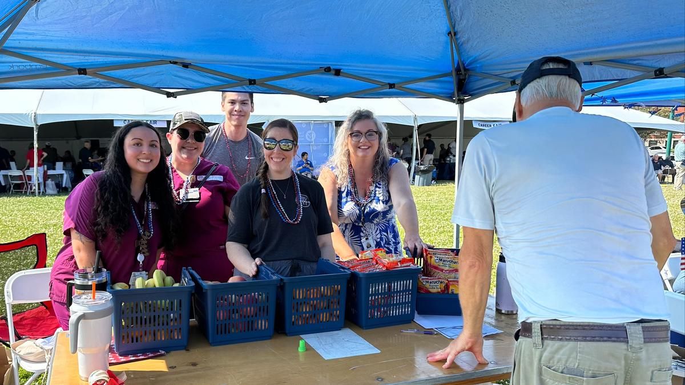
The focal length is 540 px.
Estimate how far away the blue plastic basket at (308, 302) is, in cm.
211.9
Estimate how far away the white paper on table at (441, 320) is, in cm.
228.9
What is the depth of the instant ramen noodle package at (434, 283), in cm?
236.5
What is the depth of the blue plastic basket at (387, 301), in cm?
221.9
